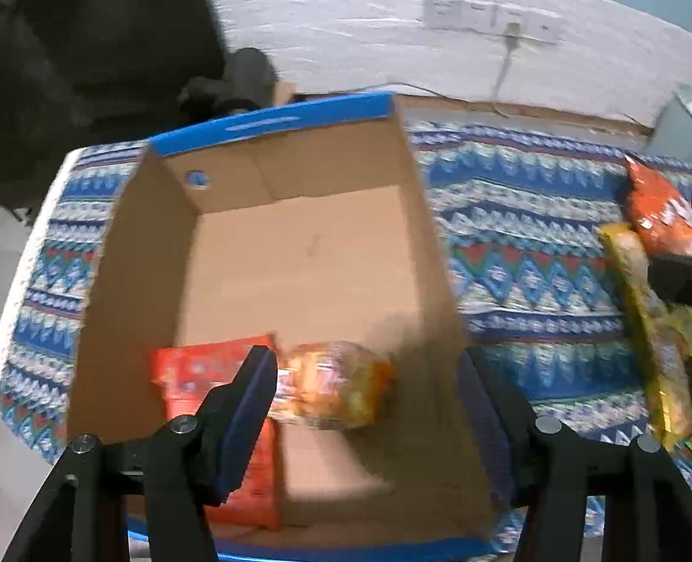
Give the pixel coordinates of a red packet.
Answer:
[200, 374]

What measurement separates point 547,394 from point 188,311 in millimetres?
313

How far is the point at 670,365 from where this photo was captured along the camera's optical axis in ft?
0.710

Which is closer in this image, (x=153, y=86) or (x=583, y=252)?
(x=583, y=252)

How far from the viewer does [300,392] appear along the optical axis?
0.712ft

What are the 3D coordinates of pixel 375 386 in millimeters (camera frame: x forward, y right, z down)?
(222, 18, 66)

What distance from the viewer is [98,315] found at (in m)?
0.206

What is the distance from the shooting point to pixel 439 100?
882 mm

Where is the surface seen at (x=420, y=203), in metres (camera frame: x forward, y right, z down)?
(0.232, 0.048, -0.050)

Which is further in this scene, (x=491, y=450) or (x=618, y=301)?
(x=618, y=301)

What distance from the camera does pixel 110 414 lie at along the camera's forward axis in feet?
0.647

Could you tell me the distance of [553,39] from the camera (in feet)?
2.093

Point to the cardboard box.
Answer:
(271,249)

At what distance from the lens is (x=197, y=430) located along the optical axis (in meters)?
0.074

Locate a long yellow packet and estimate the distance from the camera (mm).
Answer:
[650,327], 234 mm

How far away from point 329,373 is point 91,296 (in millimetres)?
166

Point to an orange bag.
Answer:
(337, 383)

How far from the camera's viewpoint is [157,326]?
0.906 feet

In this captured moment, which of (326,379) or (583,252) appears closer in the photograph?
(326,379)

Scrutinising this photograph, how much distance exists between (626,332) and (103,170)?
2.040ft

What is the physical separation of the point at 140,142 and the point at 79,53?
0.679ft
